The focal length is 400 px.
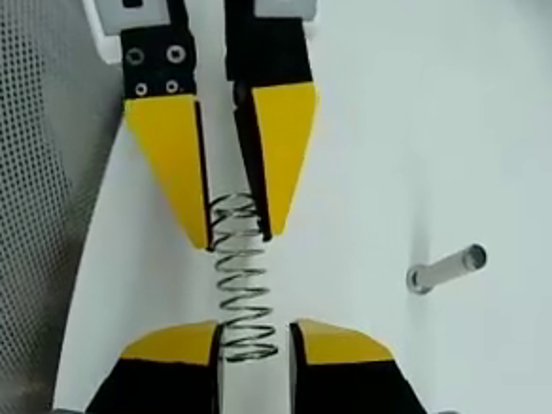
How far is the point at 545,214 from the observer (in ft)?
0.78

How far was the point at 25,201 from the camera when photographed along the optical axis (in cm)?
18.3

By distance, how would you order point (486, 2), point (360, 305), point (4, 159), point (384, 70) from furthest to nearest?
point (486, 2) → point (384, 70) → point (360, 305) → point (4, 159)

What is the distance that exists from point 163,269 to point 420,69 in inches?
8.69

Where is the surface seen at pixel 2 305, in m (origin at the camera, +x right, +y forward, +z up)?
(-0.141, 0.171, -0.057)

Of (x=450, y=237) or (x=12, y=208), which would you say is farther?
(x=450, y=237)

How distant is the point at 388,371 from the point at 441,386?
0.14 meters

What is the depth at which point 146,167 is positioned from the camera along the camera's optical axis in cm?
21.7

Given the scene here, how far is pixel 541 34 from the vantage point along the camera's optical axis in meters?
0.31

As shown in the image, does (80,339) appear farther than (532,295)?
No

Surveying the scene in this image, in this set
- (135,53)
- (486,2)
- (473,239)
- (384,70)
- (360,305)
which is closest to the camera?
(135,53)

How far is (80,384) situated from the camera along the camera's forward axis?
173 mm

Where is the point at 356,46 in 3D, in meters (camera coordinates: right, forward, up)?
(0.060, 0.267, 0.114)

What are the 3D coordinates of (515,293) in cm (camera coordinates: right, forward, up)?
(15.0, 21.6, -5.9)

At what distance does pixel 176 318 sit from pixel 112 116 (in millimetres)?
133

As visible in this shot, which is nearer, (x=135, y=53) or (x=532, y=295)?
(x=135, y=53)

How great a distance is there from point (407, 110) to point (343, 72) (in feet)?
0.17

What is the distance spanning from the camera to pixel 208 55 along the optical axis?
25.0 cm

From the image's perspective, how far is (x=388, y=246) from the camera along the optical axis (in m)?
0.22

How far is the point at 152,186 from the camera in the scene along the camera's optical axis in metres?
0.21

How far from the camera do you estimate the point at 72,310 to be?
0.18 metres

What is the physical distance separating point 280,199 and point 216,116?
128mm

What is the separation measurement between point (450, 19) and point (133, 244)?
0.30m
